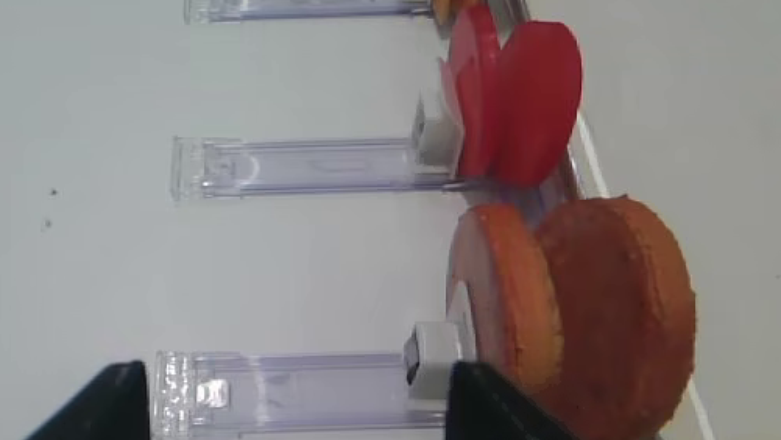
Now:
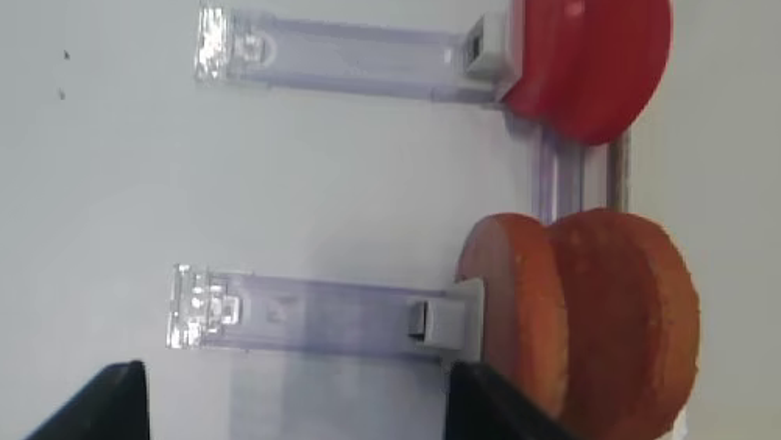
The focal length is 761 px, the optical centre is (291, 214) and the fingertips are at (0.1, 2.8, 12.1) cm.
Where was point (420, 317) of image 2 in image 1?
[413, 347]
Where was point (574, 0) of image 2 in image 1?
[492, 52]
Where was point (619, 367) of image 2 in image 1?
[617, 326]
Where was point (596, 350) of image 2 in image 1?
[593, 326]
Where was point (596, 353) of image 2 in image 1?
[594, 329]
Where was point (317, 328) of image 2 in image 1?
[311, 402]
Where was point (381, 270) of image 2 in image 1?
[371, 339]
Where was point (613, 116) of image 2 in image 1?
[548, 144]
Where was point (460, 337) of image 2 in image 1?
[455, 353]
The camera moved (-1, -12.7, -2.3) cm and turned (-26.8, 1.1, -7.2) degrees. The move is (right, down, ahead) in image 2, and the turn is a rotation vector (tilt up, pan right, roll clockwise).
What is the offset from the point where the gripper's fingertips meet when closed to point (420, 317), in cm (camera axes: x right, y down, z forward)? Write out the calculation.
Match in image 1: (413, 347)
Lens distortion: small
Without the rotation = (413, 347) rotated by (26.8, -1.1, 7.2) degrees = (406, -2)
Parallax in y = -2 - 317 = -319 px
Pixels from centre = -2 - 214 = -216 px
Depth = (focal length * move down - pixels from centre * move ahead) / parallax = (761 * (-12.7) - (-216) * (-2.3)) / (-319) = (-9664.7 - 496.8) / (-319) = -10161.5 / (-319) = 31.9 cm
Right of the camera = (x - centre x) * depth / focal length = (420 - 291) * 31.9 / 761 = 5.4 cm
Down from the camera = (y - centre y) * depth / focal length = (317 - 214) * 31.9 / 761 = 4.3 cm
Offset = (right, down, depth) - fingertips = (5.4, 4.3, 31.9) - (0.1, 2.8, 12.1) = (5.3, 1.5, 19.8) cm
Between the fingers? no
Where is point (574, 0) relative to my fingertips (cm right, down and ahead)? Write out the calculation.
Match in image 1: (492, 52)
Lens distortion: small
Without the rotation = (492, 52) rotated by (26.8, -1.1, 7.2) degrees = (572, -358)
Parallax in y = -358 - 0 = -358 px
Pixels from centre = -358 - 214 = -572 px
Depth = (focal length * move down - pixels from centre * move ahead) / parallax = (761 * (-12.7) - (-572) * (-2.3)) / (-358) = (-9664.7 - 1315.6) / (-358) = -10980.3 / (-358) = 30.7 cm
Right of the camera: about 11.3 cm
Down from the camera: about -8.5 cm
Offset = (right, down, depth) - fingertips = (11.3, -8.5, 30.7) - (0.1, 2.8, 12.1) = (11.2, -11.3, 18.6) cm
Between the fingers? no
